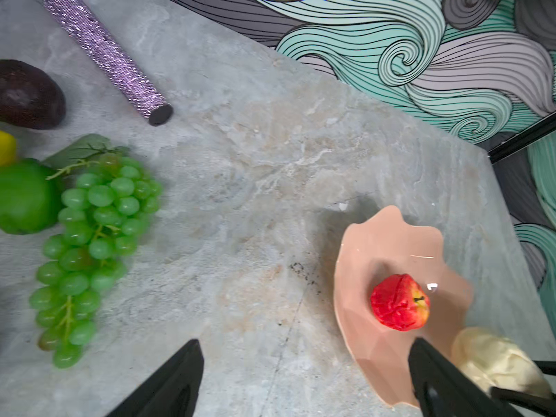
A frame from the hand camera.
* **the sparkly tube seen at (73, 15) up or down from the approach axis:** up
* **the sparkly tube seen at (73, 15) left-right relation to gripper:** left
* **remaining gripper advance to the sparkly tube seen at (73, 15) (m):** 0.30
